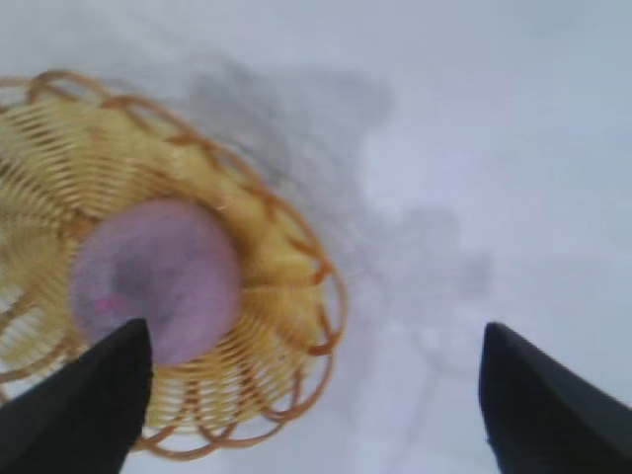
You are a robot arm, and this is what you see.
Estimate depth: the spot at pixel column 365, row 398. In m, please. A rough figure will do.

0.23 m.

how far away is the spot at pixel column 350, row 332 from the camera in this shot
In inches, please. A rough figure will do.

9 in.

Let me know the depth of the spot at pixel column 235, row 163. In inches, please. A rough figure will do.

7 in.

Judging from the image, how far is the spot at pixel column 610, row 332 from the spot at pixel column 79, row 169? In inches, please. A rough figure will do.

9 in.

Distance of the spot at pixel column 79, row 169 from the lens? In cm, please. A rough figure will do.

19 cm.

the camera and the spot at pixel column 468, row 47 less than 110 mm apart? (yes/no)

No.

